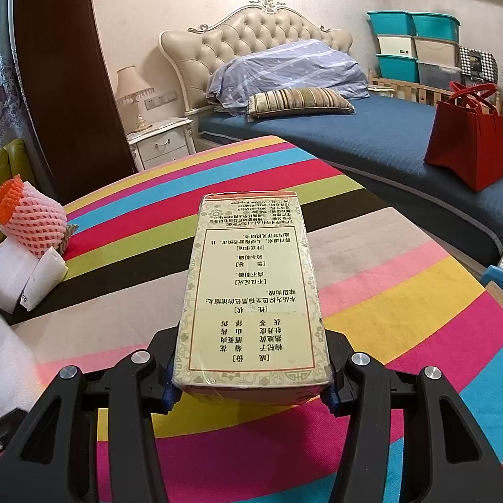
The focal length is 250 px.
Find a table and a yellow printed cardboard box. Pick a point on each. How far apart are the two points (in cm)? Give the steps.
Table: at (397, 425), depth ~ 8.6 cm
Yellow printed cardboard box: at (253, 293), depth ~ 9.3 cm
Gap across the image ~ 10.1 cm
Depth gap = 9.3 - 8.6 = 0.7 cm
Straight-line distance = sqrt(gap across the image**2 + depth gap**2) = sqrt(10.1**2 + 0.7**2) = 10.1 cm
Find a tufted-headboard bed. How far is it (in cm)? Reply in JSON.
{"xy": [389, 141], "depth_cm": 70.2}
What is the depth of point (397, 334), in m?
0.127
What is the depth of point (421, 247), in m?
0.174
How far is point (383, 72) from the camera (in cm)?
218.1
